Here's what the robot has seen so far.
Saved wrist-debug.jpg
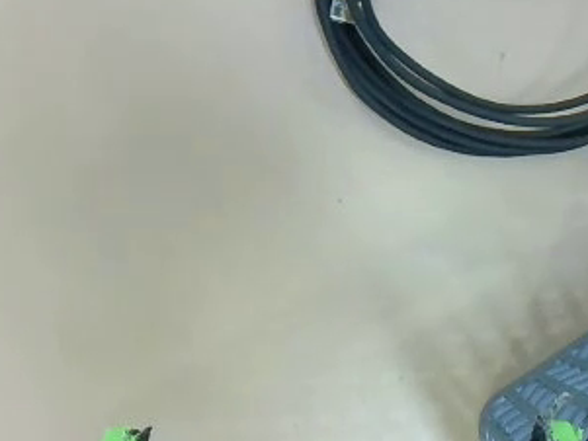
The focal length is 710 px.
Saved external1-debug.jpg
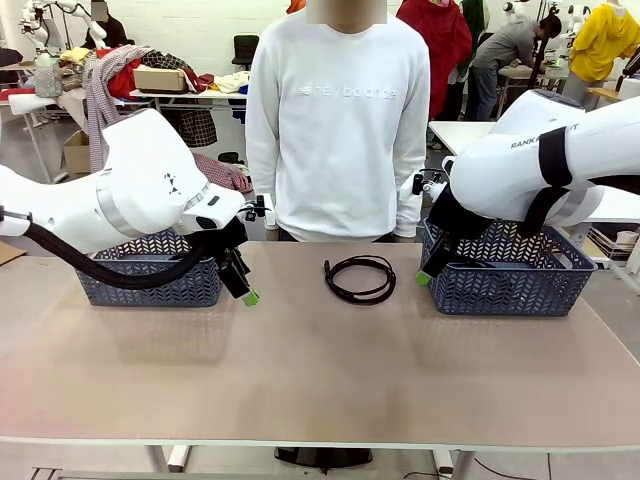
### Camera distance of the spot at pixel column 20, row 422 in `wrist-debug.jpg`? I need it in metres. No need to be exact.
Roughly 0.30 m from the viewpoint.

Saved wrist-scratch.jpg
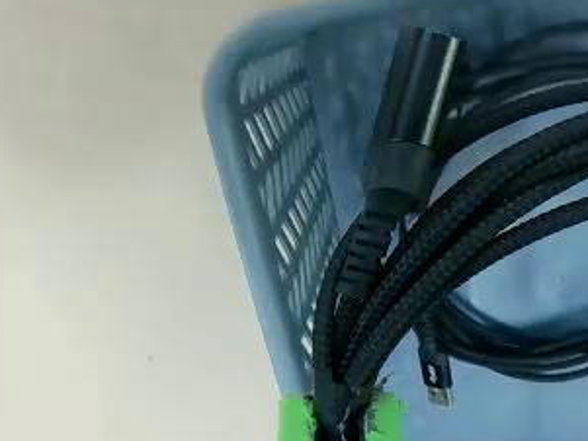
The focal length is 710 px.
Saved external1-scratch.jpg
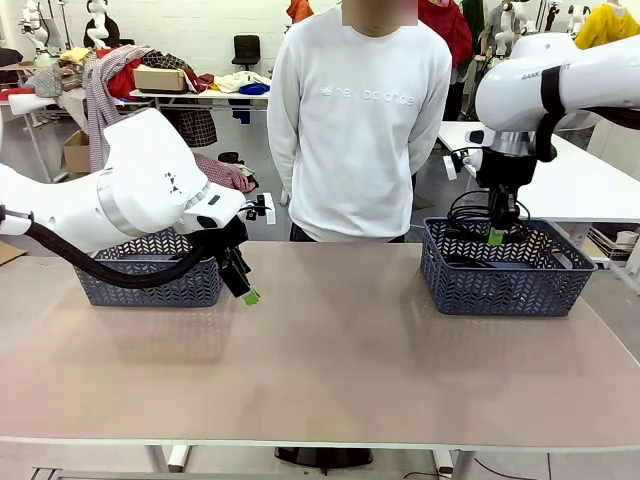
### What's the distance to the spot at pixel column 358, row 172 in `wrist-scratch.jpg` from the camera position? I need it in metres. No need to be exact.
0.31 m or so.

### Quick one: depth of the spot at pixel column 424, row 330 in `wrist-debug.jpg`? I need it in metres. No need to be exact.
The camera is 0.30 m from the spot at pixel column 424, row 330 in `wrist-debug.jpg`.

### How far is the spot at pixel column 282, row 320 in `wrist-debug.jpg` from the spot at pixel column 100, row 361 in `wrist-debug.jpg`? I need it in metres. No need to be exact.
It's about 0.08 m.

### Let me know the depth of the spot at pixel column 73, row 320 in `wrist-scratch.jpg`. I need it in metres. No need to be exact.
The depth is 0.37 m.

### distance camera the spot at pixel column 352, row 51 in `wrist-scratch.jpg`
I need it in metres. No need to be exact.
About 0.30 m.

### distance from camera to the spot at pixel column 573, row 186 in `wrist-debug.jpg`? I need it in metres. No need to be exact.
0.30 m or so.

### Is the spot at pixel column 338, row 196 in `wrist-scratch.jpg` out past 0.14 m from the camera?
Yep

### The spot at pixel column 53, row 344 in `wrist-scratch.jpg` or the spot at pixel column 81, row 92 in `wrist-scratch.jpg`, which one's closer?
The spot at pixel column 81, row 92 in `wrist-scratch.jpg` is nearer.

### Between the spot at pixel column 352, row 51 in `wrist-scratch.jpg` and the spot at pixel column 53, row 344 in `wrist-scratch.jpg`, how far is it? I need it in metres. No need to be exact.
That's roughly 0.23 m.

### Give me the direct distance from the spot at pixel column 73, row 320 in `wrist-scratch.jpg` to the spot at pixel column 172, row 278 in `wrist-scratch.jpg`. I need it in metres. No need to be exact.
It's about 0.07 m.

